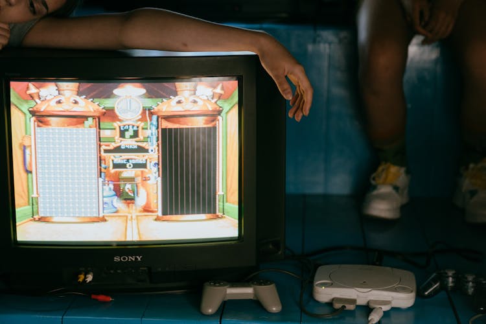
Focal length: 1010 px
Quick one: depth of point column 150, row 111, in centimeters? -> 189.8 cm or so.
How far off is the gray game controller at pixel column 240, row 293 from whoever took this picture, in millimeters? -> 1974 mm, roughly.
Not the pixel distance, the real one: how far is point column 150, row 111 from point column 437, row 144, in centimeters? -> My estimate is 107.5 cm.
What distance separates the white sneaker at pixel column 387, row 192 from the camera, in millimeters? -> 2566 mm.
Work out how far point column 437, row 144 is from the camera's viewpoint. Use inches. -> It's 106.9 in away.
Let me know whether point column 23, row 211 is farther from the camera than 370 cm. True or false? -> false
